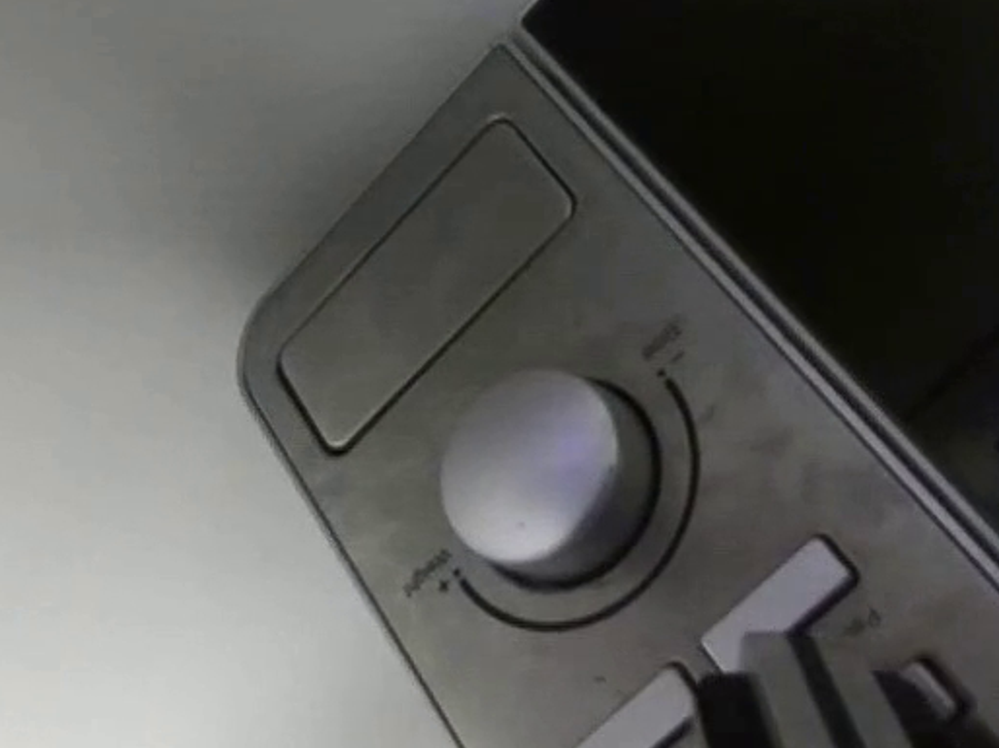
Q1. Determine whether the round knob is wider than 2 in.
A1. No

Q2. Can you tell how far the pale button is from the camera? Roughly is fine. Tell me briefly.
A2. The depth is 7 in.

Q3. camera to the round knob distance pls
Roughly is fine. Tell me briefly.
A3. Maybe 8 in.

